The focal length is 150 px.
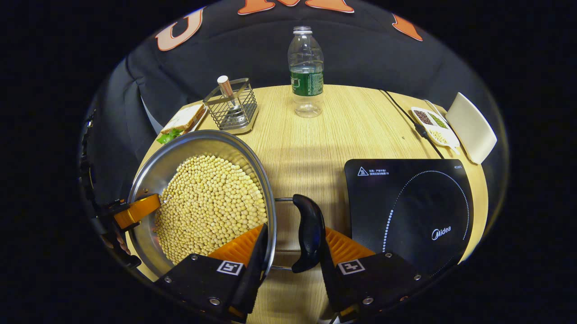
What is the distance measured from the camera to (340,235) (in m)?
0.110

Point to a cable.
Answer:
(405, 114)

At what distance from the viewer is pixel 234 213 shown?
0.547ft

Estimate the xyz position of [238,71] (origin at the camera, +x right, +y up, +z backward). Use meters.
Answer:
(-0.198, 0.415, -0.423)

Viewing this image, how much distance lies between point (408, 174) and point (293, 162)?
175mm

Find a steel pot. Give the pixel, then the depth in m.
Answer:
(189, 139), 0.172 m

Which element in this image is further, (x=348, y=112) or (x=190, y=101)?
(x=190, y=101)

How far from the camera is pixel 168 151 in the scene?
16.9 centimetres

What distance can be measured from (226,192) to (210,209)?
1.41 inches

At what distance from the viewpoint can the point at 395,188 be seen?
135 millimetres

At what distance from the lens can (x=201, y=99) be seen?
0.534 meters

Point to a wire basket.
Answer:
(232, 108)

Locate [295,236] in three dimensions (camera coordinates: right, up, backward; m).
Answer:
(0.007, -0.104, -0.166)

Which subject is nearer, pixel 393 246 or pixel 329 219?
pixel 393 246

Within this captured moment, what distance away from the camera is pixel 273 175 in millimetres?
222

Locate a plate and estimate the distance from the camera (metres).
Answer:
(199,119), 0.318 metres

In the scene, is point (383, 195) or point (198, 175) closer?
point (383, 195)

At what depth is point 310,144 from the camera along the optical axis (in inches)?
9.88

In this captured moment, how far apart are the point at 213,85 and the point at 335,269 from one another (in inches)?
28.18

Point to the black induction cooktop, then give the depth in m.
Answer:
(405, 202), 0.122 m

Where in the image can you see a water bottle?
(306, 72)

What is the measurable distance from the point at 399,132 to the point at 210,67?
2.249 feet

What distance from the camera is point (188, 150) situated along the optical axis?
18.5 centimetres
